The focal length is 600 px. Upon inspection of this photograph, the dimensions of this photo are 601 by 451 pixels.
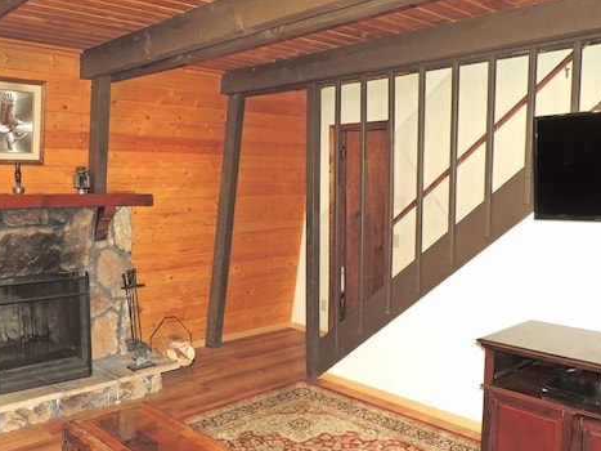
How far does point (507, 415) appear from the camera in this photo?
2839 mm

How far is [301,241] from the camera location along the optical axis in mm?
6156

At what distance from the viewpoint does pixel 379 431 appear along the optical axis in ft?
12.0

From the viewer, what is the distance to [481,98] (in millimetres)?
4212

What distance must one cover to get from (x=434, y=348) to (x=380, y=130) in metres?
2.03

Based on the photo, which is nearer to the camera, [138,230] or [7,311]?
[7,311]

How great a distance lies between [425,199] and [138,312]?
8.13ft

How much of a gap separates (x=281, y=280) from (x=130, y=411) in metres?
3.38

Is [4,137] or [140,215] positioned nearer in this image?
[4,137]

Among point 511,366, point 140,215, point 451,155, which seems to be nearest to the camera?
point 511,366

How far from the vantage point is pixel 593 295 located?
324cm

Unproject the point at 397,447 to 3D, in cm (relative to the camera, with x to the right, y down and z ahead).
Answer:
(55, 128, 343)

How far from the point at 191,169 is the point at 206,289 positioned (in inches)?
43.8

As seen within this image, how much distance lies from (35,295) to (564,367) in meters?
3.28

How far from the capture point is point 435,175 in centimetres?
466

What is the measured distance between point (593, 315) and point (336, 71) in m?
2.19

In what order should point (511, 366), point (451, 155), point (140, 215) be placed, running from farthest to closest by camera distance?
1. point (140, 215)
2. point (451, 155)
3. point (511, 366)

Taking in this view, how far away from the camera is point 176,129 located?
488 centimetres

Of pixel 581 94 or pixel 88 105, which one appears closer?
pixel 581 94

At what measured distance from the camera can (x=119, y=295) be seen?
445cm

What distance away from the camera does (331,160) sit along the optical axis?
17.6 ft

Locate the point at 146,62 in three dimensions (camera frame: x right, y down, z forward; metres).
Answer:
(-0.92, -0.96, 3.55)

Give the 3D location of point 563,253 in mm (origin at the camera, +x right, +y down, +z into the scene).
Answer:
(1440, 154, 3358)
